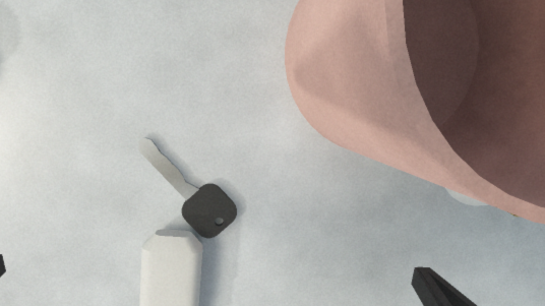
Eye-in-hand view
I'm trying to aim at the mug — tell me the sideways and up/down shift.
right 10.1 cm, up 4.1 cm
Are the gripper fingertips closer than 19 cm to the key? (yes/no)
yes
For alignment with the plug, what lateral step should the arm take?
left 2.5 cm
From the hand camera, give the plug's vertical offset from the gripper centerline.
down 4.6 cm
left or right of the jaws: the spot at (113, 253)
left
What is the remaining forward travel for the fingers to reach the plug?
5.8 cm
